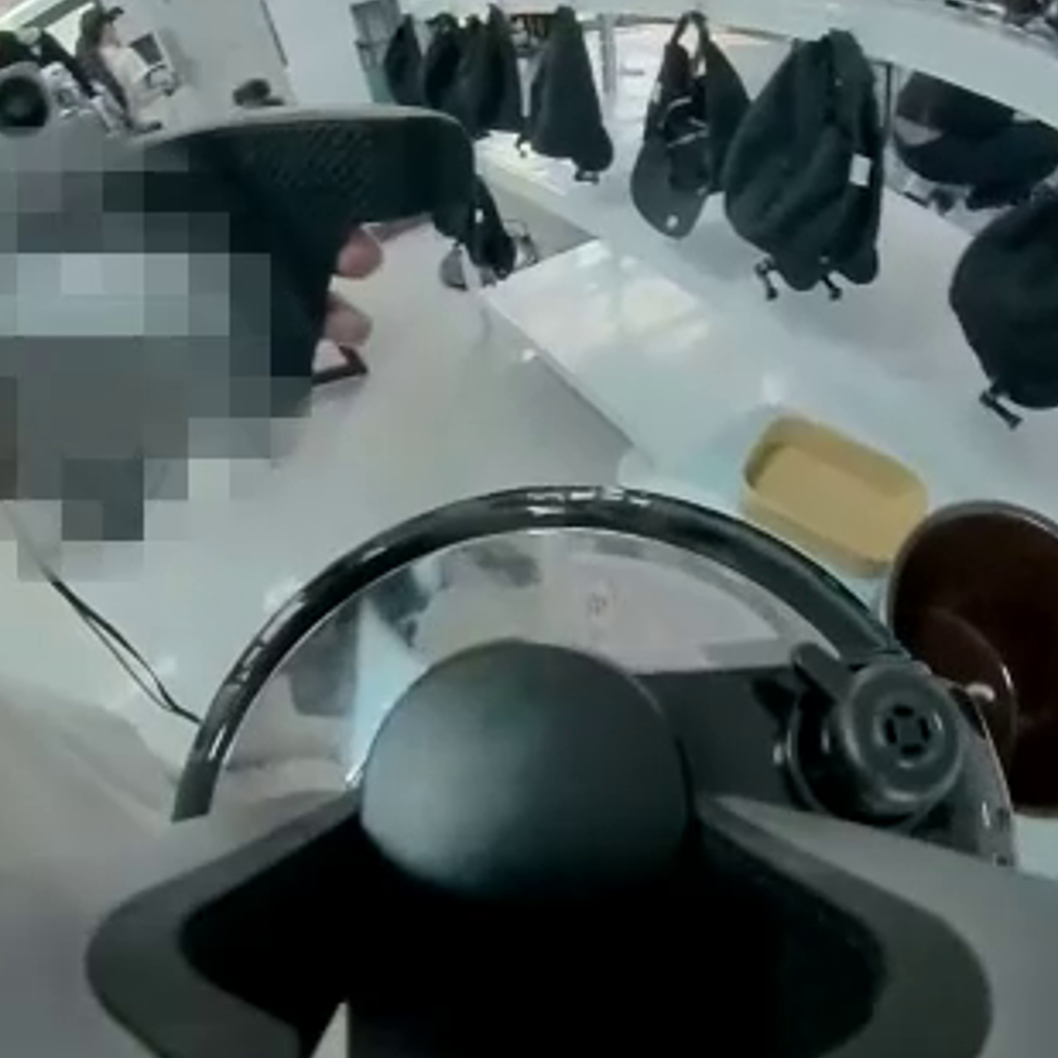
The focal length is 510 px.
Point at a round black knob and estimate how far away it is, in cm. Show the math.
Position in the image: (515, 768)
Opposite edges: (523, 641), (523, 902)
Size in pixels = 902 − 641 = 261 px
Real size ≈ 5.1 cm
Distance from the camera = focal length × real size / size in pixels = 510 × 5.1 / 261 = 10.0 cm
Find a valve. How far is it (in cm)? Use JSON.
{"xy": [888, 734], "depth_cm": 10.4}
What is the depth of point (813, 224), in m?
0.44
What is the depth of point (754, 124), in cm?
42.4
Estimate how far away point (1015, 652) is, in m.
0.34
